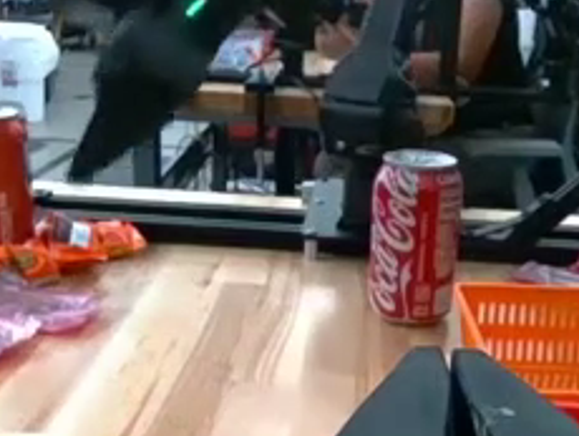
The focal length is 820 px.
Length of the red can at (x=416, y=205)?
about 12.5 cm
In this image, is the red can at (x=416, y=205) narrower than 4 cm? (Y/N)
N
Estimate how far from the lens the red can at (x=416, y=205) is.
about 58.6 cm
